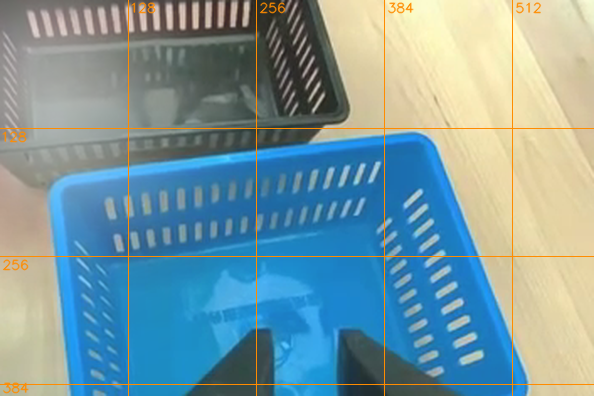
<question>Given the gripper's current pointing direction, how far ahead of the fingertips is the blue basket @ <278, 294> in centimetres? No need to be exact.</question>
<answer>14</answer>
